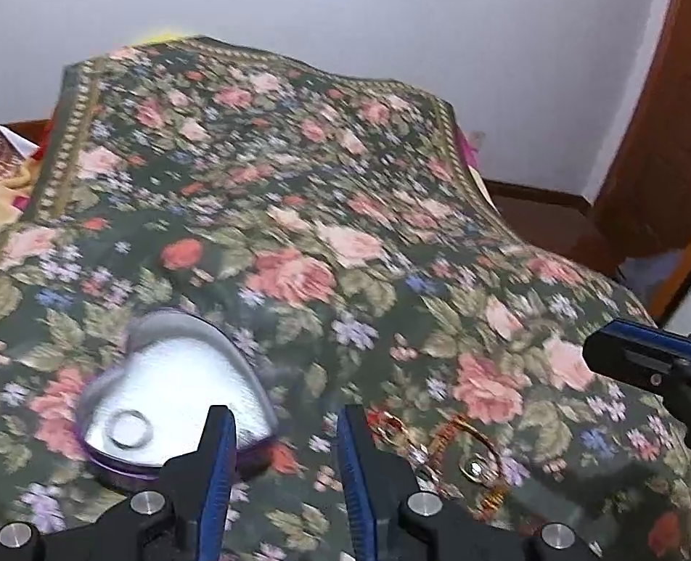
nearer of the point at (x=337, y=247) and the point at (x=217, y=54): The point at (x=337, y=247).
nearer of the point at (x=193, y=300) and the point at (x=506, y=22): The point at (x=193, y=300).
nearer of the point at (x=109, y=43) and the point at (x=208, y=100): The point at (x=208, y=100).
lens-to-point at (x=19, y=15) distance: 95 cm.
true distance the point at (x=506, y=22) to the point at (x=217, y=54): 130 cm.
